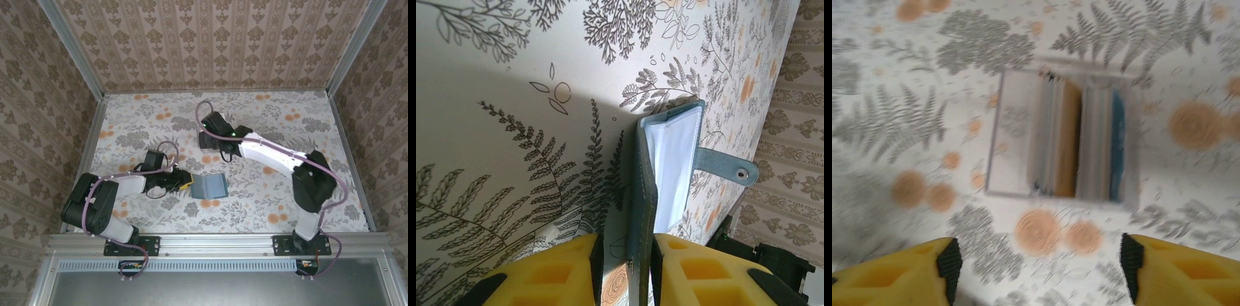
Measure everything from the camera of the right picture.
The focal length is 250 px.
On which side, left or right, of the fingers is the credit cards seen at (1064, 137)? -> Right for the credit cards seen at (1064, 137).
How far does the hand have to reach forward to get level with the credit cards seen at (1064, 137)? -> About 97 millimeters, forward only.
